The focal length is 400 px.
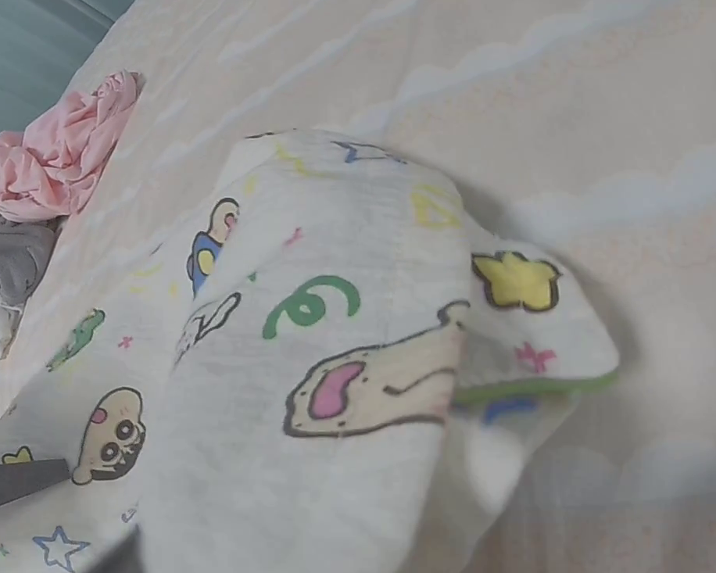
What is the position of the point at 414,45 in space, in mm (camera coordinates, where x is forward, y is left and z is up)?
(186, -32, 115)

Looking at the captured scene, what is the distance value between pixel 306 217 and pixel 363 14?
15.9 cm

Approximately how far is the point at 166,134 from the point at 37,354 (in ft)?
0.930

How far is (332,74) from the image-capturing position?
21.5 centimetres

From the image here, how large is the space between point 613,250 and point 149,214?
0.295 meters

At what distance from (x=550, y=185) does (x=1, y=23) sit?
1941mm

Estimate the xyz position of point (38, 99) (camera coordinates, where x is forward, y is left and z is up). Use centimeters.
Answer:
(138.5, 140.0, 90.9)

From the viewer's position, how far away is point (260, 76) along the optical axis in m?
0.261

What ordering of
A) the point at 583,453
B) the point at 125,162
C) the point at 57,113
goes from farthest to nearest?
1. the point at 57,113
2. the point at 125,162
3. the point at 583,453

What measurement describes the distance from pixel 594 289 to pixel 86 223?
46.4 cm

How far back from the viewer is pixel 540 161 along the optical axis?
0.440 ft

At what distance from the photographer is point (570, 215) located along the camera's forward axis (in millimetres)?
124

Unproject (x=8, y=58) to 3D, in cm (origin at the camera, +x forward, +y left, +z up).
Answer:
(115.5, 138.2, 101.9)

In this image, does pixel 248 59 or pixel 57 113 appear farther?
pixel 57 113

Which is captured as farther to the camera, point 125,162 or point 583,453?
point 125,162

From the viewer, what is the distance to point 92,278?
31.4 cm

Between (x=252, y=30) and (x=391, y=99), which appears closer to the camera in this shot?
(x=391, y=99)

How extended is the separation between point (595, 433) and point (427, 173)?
0.102 m

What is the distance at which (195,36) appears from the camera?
39.0 centimetres

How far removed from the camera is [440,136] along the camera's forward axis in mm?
160

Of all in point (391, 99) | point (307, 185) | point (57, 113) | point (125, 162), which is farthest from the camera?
point (57, 113)

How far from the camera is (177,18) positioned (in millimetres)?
488

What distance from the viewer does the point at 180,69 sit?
14.63 inches
